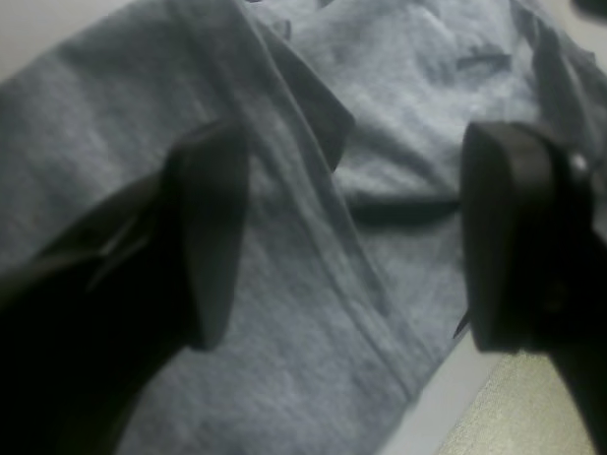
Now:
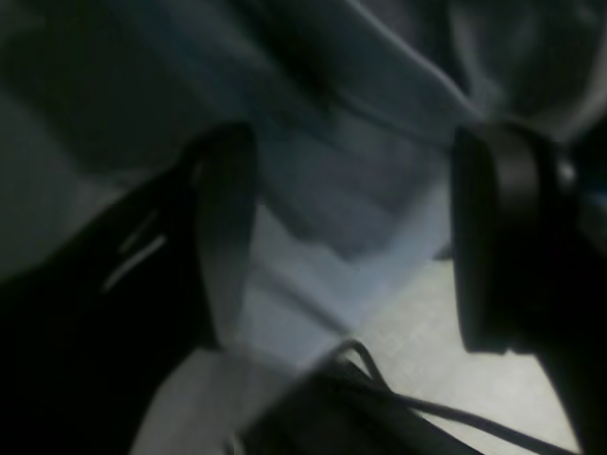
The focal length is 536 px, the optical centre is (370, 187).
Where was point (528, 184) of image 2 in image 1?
on the gripper
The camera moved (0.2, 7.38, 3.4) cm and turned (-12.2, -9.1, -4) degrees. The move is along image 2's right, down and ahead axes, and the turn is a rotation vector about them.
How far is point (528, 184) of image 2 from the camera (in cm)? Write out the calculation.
In image 1: it moves with the camera, so can't triangulate
Estimated depth ≈ 8.3 cm
